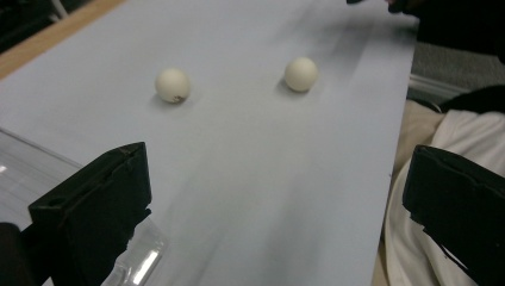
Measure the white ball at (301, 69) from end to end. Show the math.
Physical span ≈ 3.9 cm
Opposite edges: (301, 57), (301, 91)
Span in pixels = 91 − 57 = 34 px
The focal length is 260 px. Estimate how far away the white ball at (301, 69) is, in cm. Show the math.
Distance from the camera = focal length × physical span / span in pixels = 260 × 3.9 / 34 = 29.8 cm
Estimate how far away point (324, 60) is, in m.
0.368
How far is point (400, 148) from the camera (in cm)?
33.2
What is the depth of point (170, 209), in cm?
23.9
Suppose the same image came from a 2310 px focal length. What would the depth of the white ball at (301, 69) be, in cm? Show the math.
Distance from the camera = focal length × physical span / span in pixels = 2310 × 3.9 / 34 = 265.0 cm
